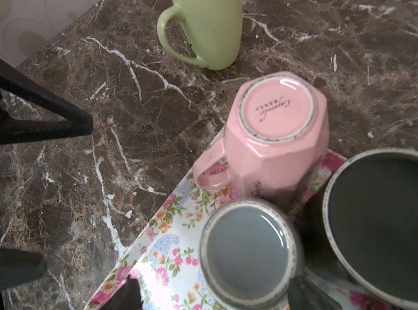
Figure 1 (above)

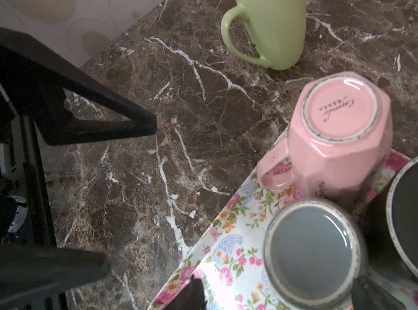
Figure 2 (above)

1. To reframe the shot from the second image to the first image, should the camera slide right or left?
Right
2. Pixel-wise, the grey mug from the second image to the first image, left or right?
Left
